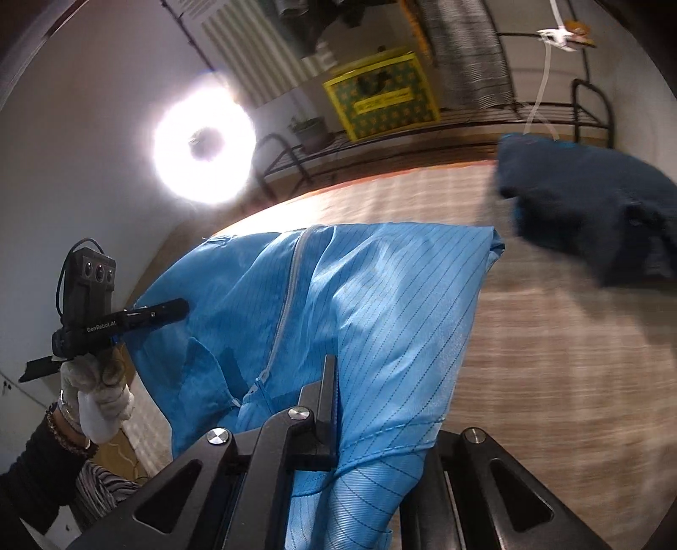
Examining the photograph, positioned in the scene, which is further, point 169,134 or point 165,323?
point 169,134

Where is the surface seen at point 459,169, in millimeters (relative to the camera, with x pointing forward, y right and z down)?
(352, 189, -197)

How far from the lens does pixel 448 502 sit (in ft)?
0.14

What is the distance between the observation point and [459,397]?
0.17 metres

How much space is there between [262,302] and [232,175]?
0.70m

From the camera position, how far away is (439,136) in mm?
1050

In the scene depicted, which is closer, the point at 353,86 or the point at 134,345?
the point at 134,345

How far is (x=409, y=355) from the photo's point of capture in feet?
0.24

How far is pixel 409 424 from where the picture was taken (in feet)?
0.20

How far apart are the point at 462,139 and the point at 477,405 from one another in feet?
4.19

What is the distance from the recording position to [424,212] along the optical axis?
32.1 centimetres

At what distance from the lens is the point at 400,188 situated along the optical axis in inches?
14.96

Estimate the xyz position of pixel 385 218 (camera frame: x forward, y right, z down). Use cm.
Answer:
(34.7, 6.1, -10.1)

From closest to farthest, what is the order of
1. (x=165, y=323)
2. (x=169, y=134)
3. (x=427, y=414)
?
(x=427, y=414) < (x=165, y=323) < (x=169, y=134)

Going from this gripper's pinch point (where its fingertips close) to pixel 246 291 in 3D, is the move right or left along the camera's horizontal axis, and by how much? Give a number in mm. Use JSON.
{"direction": "left", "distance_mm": 67}

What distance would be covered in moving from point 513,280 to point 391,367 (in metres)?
0.21

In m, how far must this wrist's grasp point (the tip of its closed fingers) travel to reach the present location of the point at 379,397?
0.06

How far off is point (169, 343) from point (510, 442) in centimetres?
28.0

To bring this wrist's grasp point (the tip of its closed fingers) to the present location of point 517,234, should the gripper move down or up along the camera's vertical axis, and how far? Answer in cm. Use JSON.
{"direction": "up", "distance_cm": 10.1}

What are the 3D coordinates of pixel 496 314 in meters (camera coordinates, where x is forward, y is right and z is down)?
(0.201, 0.138, 0.020)

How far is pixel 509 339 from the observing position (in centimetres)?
18.2

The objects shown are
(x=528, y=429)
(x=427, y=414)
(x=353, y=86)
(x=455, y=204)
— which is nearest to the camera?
(x=427, y=414)

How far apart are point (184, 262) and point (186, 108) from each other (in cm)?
65.2

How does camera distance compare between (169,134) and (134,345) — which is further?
(169,134)

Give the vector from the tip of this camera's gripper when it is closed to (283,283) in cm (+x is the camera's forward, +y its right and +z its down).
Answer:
(3.0, -3.7, -4.2)

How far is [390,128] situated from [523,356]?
36.84 inches

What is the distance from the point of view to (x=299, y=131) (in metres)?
0.99
